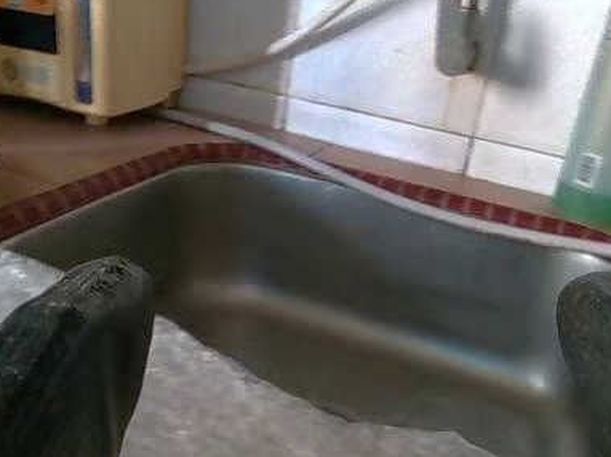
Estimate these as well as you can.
The surface at 378,219 vs the surface at 75,227, which is nearer the lens? Use a full sentence. Of the two, the surface at 378,219 and the surface at 75,227, the one nearest the camera is the surface at 75,227.
Measure the straight-line distance from the surface at 352,224 to the surface at 242,282. Use a full sentence. Going straight from the surface at 352,224 to the surface at 242,282 covers 5 in.
What distance separates the surface at 557,64 from the camera? Use a full sentence. Judging by eye, the surface at 557,64 is 22 in from the camera.
Give the depth of the surface at 352,224 relative to the camera. Use a full sentence. In camera coordinates, the surface at 352,224 has a depth of 22 in.
Which of the surface at 403,414 and the surface at 242,282 is at the greater distance from the camera? Use a full sentence. Seen from the camera, of the surface at 403,414 and the surface at 242,282 the further one is the surface at 242,282.
Need depth of the surface at 557,104 from the camera. Use a full sentence. The surface at 557,104 is at a depth of 22 in.
The surface at 557,64 from the surface at 403,414, distance? Use a full sentence. Measured in 3D, the distance from the surface at 557,64 to the surface at 403,414 is 13 in.
